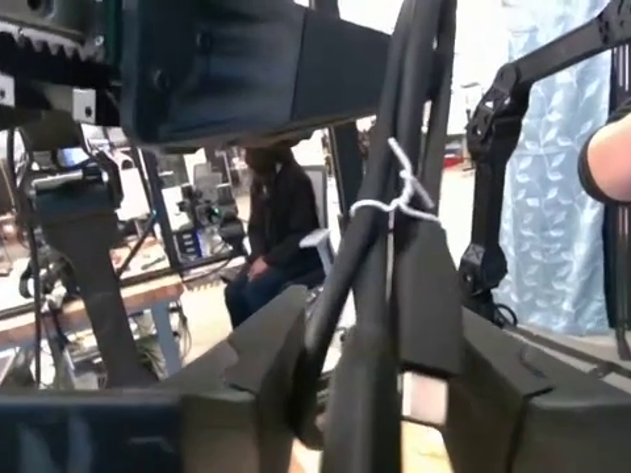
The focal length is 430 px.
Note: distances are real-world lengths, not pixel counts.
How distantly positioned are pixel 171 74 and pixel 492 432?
0.373 ft

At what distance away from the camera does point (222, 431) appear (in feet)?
0.147

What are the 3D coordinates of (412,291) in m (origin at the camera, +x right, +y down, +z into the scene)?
(0.017, 0.010, 0.076)

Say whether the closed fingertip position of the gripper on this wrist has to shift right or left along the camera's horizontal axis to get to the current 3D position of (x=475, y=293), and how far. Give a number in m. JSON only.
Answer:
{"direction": "right", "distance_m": 0.286}

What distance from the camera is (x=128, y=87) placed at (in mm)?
112

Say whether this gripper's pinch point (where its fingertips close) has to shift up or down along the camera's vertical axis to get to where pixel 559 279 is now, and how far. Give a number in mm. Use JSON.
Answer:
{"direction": "down", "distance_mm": 218}

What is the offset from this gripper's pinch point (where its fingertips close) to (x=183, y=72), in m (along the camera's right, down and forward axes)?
(-0.050, -0.066, 0.011)

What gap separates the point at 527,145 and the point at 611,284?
841 millimetres

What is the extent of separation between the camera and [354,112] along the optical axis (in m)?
0.117

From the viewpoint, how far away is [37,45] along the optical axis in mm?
108

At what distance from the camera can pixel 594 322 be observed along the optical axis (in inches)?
88.26

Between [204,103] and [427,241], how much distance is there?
0.078 metres

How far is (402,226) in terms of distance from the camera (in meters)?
0.084

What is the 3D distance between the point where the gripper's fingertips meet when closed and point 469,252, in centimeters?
72.8

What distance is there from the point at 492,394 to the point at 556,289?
2664 millimetres

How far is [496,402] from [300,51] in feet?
0.310

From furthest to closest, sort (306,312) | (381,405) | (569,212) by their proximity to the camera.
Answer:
(569,212) > (306,312) > (381,405)

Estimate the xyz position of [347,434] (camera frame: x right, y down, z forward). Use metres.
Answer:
(0.005, 0.031, 0.066)

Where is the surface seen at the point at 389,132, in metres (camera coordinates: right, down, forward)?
(0.016, -0.022, 0.089)

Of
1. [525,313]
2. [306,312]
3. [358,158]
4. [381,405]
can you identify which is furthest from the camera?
[525,313]

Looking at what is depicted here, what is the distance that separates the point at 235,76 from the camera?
0.121 metres

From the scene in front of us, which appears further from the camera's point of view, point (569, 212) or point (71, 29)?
point (569, 212)

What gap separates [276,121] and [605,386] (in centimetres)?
9.5

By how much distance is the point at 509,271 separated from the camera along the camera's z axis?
255.9 cm

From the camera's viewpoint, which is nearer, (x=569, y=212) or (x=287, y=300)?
(x=287, y=300)

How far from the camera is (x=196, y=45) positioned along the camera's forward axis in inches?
4.76
